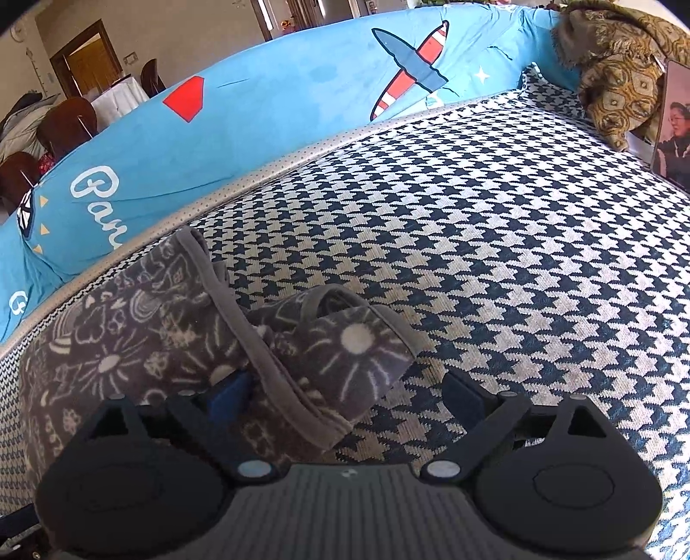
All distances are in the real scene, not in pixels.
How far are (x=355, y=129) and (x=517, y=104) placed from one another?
0.262m

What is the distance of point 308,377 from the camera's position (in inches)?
6.13

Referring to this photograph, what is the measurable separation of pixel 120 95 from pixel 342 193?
1.904 meters

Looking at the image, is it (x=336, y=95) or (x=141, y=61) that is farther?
(x=141, y=61)

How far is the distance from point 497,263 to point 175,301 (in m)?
0.216

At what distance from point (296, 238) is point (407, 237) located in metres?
0.100

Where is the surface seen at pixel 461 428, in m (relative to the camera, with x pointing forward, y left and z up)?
(0.147, -0.058, -0.066)

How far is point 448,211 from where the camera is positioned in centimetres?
25.5

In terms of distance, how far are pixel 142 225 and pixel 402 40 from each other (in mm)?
453

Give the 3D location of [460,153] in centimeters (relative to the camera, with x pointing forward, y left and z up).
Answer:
(30.6, -12.1, 15.7)

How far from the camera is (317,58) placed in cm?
33.7

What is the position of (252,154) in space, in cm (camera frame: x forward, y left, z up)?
(37.8, 12.5, 18.9)

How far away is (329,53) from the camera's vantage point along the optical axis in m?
0.337

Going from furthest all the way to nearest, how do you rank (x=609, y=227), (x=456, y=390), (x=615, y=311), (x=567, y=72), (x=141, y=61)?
(x=141, y=61) > (x=567, y=72) > (x=609, y=227) > (x=615, y=311) > (x=456, y=390)

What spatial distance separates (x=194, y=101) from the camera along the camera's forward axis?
326 mm

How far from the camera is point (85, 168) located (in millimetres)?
315

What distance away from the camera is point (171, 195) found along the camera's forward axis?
0.375 metres

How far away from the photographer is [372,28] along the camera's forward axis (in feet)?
1.079

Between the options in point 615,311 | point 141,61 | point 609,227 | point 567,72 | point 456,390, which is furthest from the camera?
point 141,61

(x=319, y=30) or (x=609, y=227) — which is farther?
(x=319, y=30)

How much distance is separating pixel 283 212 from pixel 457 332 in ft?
0.700

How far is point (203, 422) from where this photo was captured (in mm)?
73

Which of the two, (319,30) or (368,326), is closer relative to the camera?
(368,326)
